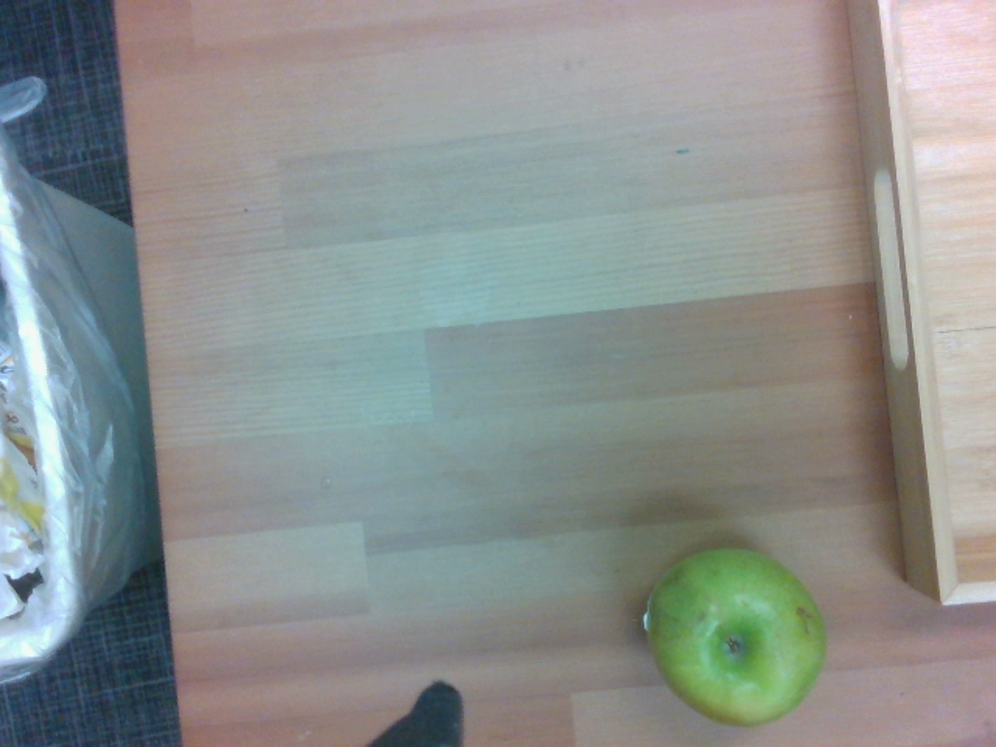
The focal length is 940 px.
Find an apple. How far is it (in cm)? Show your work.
Pixel: (735, 626)
Opposite edges: (676, 694), (794, 576)
Size in pixels = sqrt((794 - 676)^2 + (694 - 576)^2) = 167 px
Physical size ≈ 6.4 cm
Depth = focal length * physical size / size in pixels = 940 * 6.4 / 167 = 36.0 cm
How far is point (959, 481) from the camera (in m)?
0.394
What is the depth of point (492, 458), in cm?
40.8
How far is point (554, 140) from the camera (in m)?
0.412
